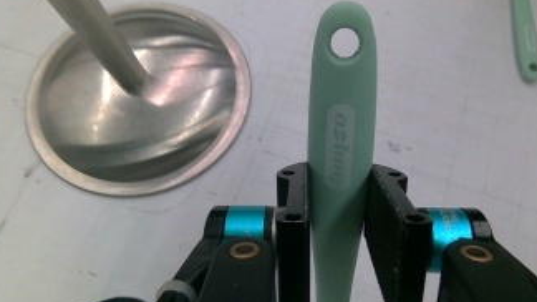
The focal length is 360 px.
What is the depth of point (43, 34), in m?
0.26
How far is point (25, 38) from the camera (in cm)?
25.4
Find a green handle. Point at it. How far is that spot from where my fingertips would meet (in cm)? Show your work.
Where the fingertips would meet: at (334, 201), depth ≈ 11.4 cm
Green handle: at (343, 75), depth ≈ 8.3 cm
Ahead = object depth - fingertip depth = 8.3 - 11.4 = -3.1 cm
Right of the fingertips ≈ 0.0 cm
Down from the fingertips ≈ -3.1 cm
Total distance = √(ahead² + right² + down²) = √((-3.1)² + 0.0² + (-3.1)²) = 4.4 cm
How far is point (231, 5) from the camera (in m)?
0.27
